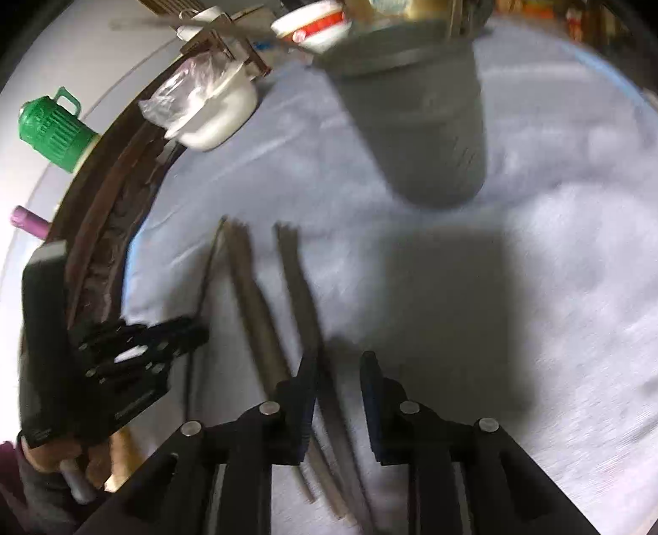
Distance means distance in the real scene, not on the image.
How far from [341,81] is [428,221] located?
9.7cm

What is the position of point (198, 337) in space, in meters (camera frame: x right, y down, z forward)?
(-0.102, 0.052, 0.179)

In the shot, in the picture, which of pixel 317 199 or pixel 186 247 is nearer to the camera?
pixel 317 199

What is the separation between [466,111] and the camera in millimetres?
91

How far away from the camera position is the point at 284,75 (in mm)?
418

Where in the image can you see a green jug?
(52, 125)

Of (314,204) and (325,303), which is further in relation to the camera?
(314,204)

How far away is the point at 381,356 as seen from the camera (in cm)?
13.3

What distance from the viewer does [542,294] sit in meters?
0.103

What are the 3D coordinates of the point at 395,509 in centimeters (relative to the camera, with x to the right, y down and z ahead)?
(3.5, 12.8, 9.0)

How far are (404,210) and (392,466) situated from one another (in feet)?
0.502

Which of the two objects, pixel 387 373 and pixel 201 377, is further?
pixel 201 377

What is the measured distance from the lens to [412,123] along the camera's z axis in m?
0.098

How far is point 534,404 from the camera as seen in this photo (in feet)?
0.276

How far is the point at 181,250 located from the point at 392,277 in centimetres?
26.5

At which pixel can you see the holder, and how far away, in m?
(429, 125), 0.096 m

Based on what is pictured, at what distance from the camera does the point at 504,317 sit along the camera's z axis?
11.0 centimetres

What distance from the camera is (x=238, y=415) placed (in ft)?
0.523

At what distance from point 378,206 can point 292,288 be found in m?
0.082
